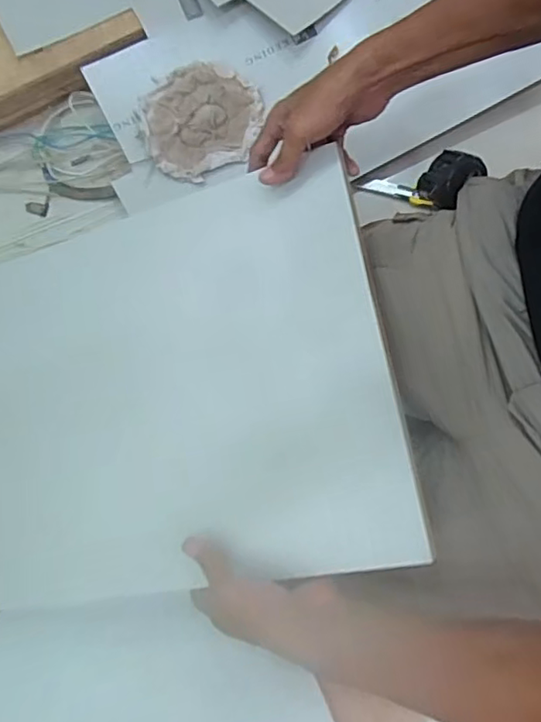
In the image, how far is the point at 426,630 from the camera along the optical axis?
0.486 m

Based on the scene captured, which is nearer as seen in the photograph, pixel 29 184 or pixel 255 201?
pixel 255 201

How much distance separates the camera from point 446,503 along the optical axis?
0.581 metres

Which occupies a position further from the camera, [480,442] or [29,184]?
[29,184]

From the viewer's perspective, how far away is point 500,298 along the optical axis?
1.676ft

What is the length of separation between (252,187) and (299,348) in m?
0.165

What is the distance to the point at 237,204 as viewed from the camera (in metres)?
0.577

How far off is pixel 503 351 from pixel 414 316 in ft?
0.332

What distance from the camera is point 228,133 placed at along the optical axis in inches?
32.46

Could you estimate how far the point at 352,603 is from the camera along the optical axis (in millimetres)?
522

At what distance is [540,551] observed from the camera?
542mm

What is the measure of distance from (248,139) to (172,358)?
38.1cm

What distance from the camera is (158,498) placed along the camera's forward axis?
2.080 ft

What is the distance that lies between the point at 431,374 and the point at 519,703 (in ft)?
0.859

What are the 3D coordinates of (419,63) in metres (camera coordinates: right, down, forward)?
(0.130, -0.259, 0.479)

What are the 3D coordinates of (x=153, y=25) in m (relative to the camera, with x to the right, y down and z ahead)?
(-0.169, -0.495, 0.822)

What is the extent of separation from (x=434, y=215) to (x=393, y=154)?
0.269 metres

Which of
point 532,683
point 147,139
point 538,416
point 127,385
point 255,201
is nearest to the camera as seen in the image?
point 532,683

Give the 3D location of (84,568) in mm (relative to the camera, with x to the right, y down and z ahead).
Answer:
(-182, 195, 662)

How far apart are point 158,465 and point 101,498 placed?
0.242 ft

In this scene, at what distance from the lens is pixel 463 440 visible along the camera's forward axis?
0.582 m

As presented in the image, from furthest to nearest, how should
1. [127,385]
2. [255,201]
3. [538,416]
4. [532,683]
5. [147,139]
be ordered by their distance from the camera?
[147,139] > [127,385] > [255,201] > [538,416] > [532,683]

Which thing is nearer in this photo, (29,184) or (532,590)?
(532,590)
